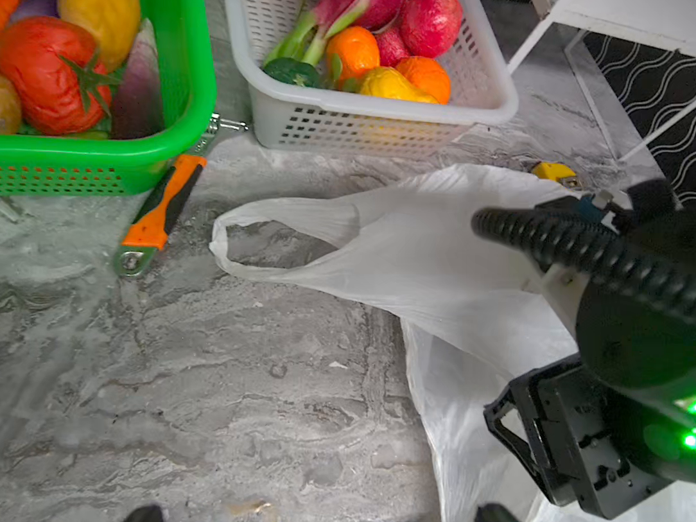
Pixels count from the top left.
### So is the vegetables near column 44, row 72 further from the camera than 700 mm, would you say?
no

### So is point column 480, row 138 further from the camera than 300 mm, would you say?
yes

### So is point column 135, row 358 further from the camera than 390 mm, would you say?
no

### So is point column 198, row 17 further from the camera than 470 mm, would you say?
no

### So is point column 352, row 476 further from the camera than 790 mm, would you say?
no

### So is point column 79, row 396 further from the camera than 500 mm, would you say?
no

